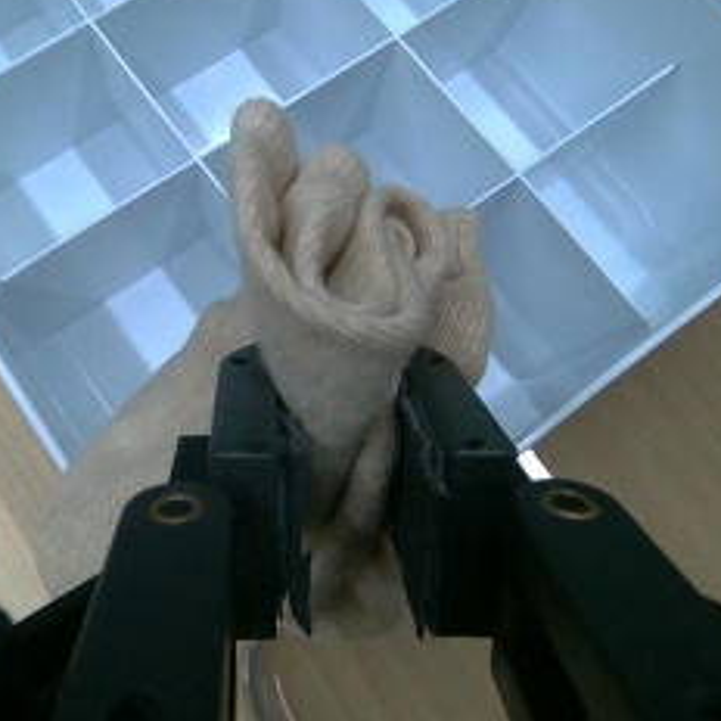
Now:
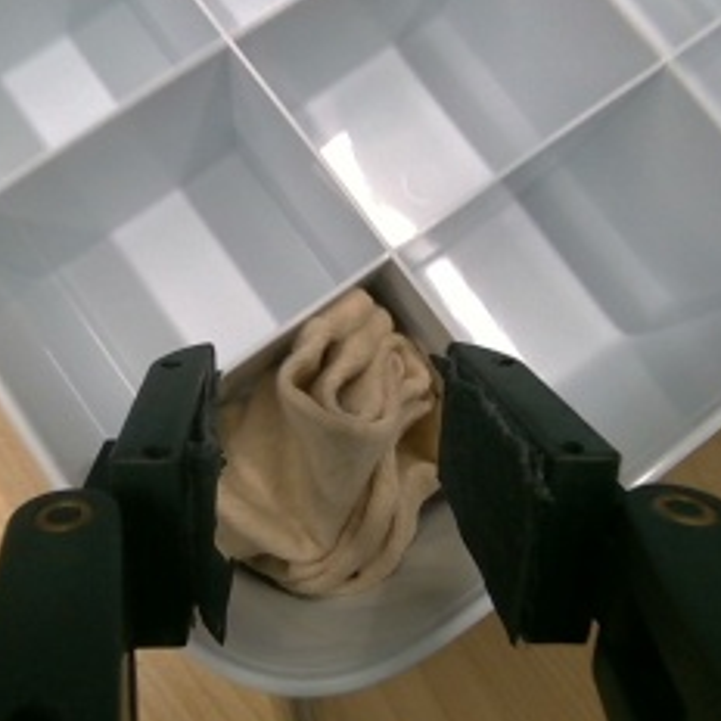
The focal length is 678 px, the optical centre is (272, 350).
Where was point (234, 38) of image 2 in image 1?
[201, 157]
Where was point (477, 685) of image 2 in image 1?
[404, 670]
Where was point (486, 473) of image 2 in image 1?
on the gripper
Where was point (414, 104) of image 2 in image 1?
hidden
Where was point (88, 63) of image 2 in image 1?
[89, 169]
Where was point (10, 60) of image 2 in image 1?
[28, 168]
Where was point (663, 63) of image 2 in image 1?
[516, 177]
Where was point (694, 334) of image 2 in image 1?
[564, 377]
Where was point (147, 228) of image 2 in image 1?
[134, 297]
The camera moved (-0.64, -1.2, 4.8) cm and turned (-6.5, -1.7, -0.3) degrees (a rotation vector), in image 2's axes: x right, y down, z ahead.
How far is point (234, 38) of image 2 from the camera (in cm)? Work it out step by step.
Same point in image 1: (201, 157)
Lens distortion: small
Corrected for the turn = (201, 157) rotated by (6.5, 1.7, 0.3) degrees = (220, 71)
Shift in y = 71 − 38 = 33 px
Pixels from centre = 71 − 350 = -279 px
Depth = (focal length × move down − pixels from centre × move ahead) / shift = (678 × (-1.2) − (-279) × 4.8) / 33 = (-813.6 − (-1339.2)) / 33 = 525.6 / 33 = 15.9 cm
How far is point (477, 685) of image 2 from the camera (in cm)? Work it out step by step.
Same point in image 1: (404, 670)
Lens distortion: small
Corrected for the turn = (404, 670) rotated by (6.5, 1.7, 0.3) degrees = (417, 583)
Shift in y = 583 − 685 = -102 px
Pixels from centre = 583 − 350 = 233 px
Depth = (focal length × move down − pixels from centre × move ahead) / shift = (678 × (-1.2) − 233 × 4.8) / (-102) = (-813.6 − 1118.4) / (-102) = -1932 / (-102) = 18.9 cm
